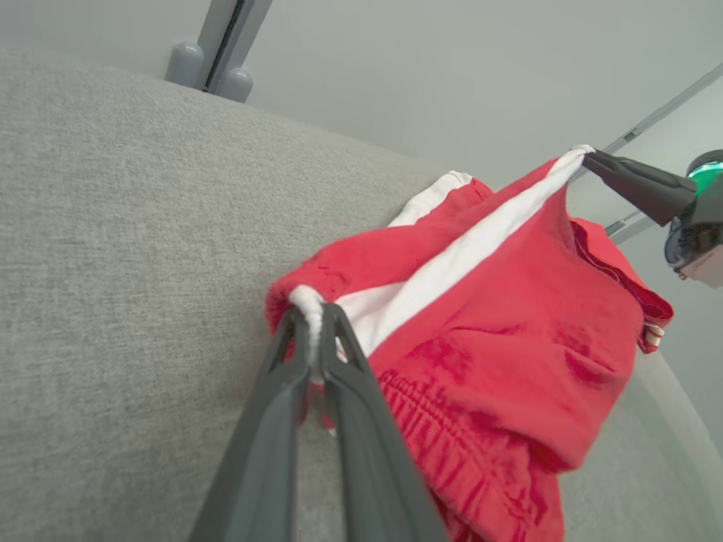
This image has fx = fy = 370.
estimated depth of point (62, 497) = 75 mm
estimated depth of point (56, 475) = 77 mm
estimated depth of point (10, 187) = 109 mm
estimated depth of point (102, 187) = 132 mm
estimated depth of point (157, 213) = 142 mm
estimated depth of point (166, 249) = 134 mm
